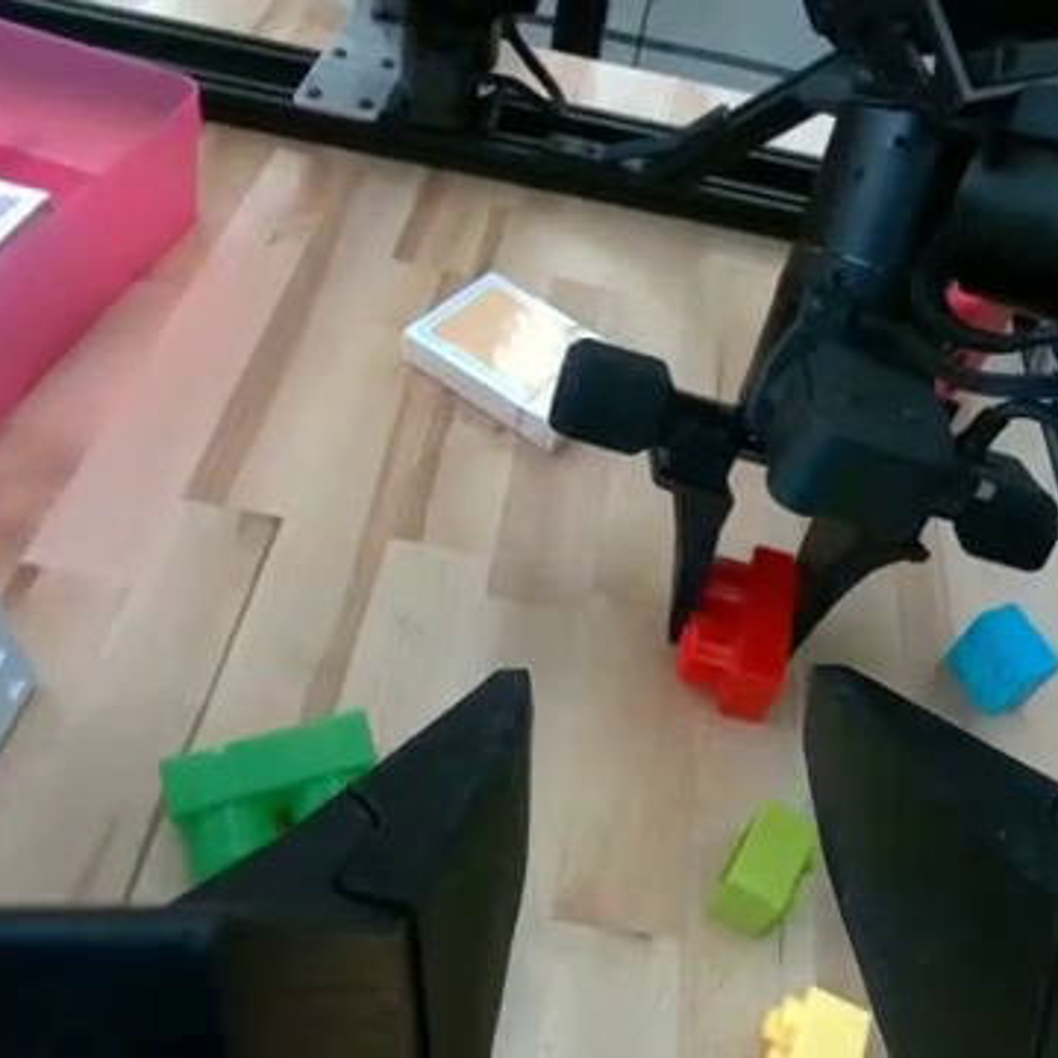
In a frame centered on the green brick located at (774, 853) with image x pointing right, is the x coordinate of the light blue brick located at (1003, 659) negative or positive?
[1] positive
[2] negative
1
Compared with the light blue brick located at (1003, 659), does the green brick located at (774, 853) have more room between it and the photo's top edge?
[1] no
[2] yes
2
If the camera were level and pointing due north, would the green brick located at (774, 853) be toward the east or west?
[1] west
[2] east
2
If the light blue brick located at (1003, 659) were shoved to the right across the picture, would it head toward the middle or the edge?
[1] the middle
[2] the edge
2
A horizontal line sweeps up the photo from the bottom edge. Which of the green brick located at (774, 853) or the light blue brick located at (1003, 659) does it touch first?
[1] the green brick
[2] the light blue brick
1
